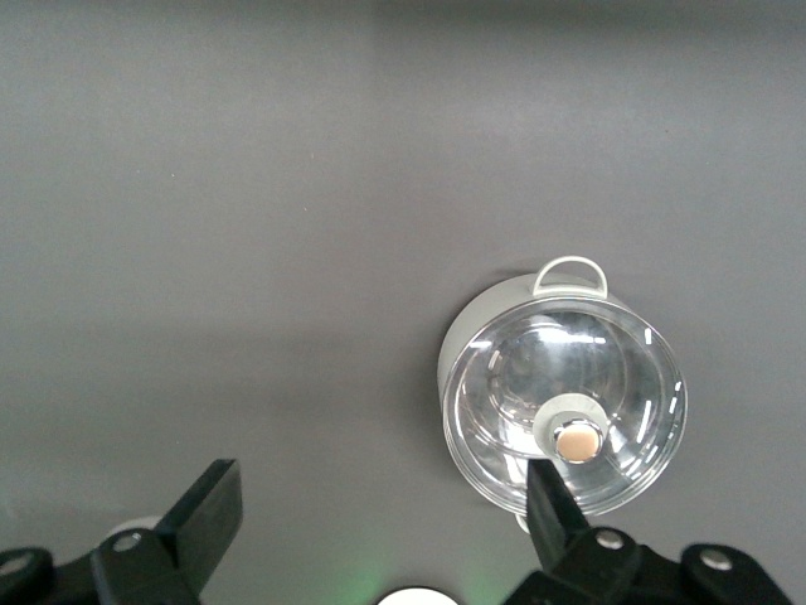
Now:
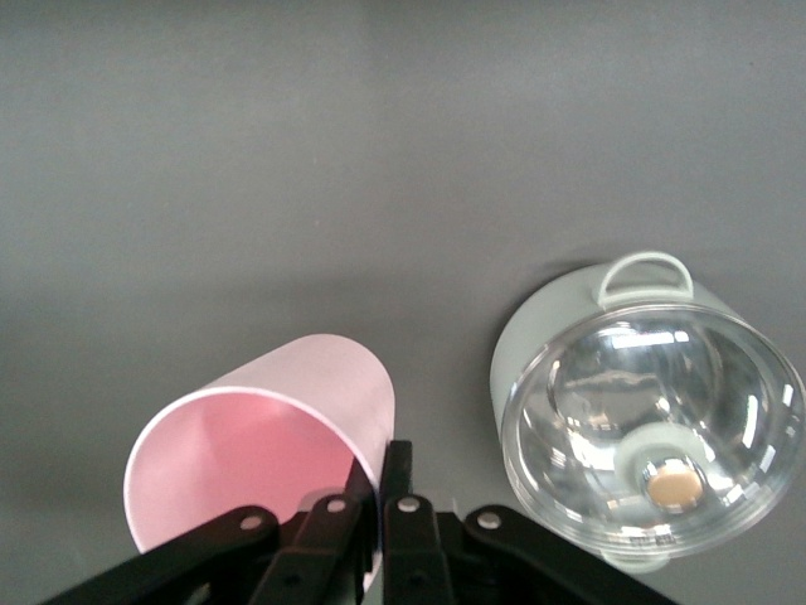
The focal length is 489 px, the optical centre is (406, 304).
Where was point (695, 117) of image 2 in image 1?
[623, 166]
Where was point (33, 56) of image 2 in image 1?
[78, 30]
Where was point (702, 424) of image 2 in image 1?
[610, 417]
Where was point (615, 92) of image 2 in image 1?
[563, 136]
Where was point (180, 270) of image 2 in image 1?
[174, 235]
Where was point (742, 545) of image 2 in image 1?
[639, 543]
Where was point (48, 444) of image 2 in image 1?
[6, 389]
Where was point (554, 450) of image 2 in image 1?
[486, 429]
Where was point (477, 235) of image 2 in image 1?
[441, 237]
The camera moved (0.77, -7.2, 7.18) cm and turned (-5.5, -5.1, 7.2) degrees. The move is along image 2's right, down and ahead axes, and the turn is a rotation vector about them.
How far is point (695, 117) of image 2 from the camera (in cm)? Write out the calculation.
Same point in image 1: (623, 166)
Lens distortion: small
Corrected for the turn = (623, 166) rotated by (5.5, 5.1, -7.2) degrees = (662, 75)
Parallax in y = 75 − 117 = -42 px
Pixels from centre = 75 − 304 = -229 px
Depth = (focal length × move down − pixels from centre × move ahead) / parallax = (489 × (-7.2) − (-229) × 7.18) / (-42) = (-3520.8 − (-1644.22)) / (-42) = -1876.58 / (-42) = 44.7 cm
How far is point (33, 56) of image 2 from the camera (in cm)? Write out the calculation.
Same point in image 1: (78, 30)
Lens distortion: small
Corrected for the turn = (78, 30) rotated by (5.5, 5.1, -7.2) degrees = (88, 25)
Parallax in x = 88 − 33 = 55 px
Pixels from centre = 88 − 406 = -318 px
Depth = (focal length × move right − pixels from centre × move ahead) / parallax = (489 × 0.77 − (-318) × 7.18) / 55 = (376.53 − (-2283.24)) / 55 = 2659.77 / 55 = 48.4 cm
